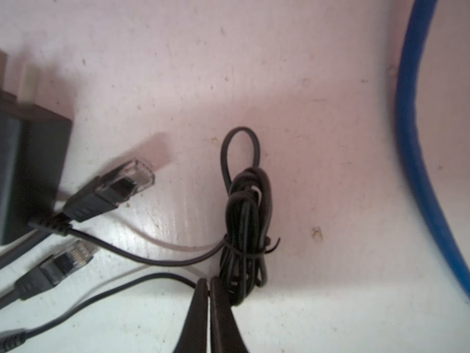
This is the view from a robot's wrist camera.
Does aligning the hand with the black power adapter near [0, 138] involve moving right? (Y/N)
N
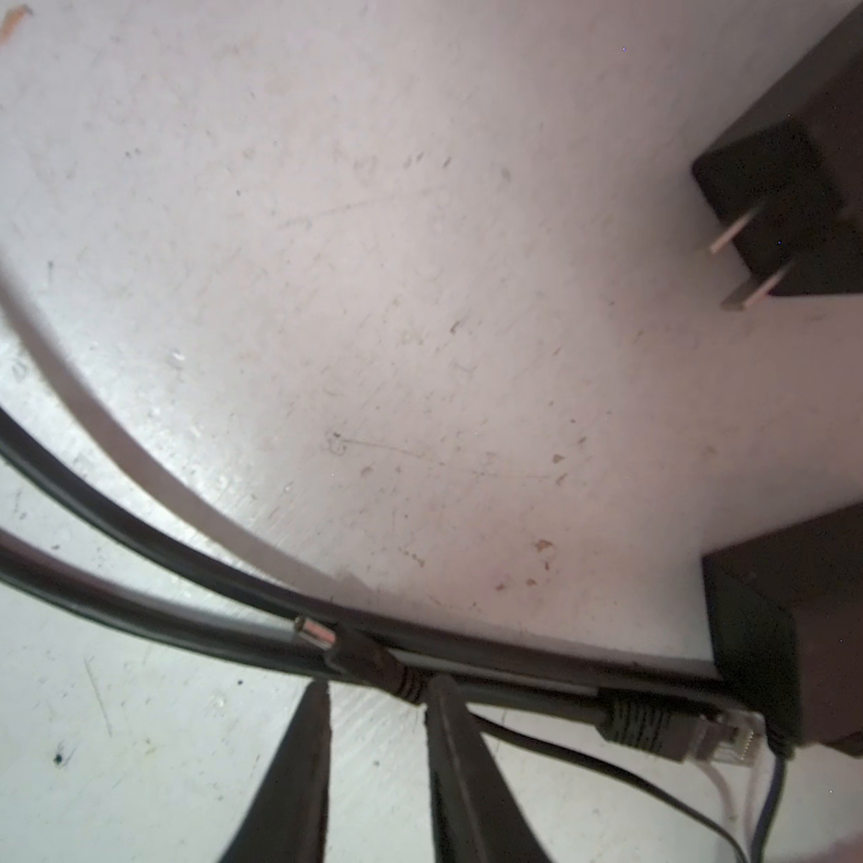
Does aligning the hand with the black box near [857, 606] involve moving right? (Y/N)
Y
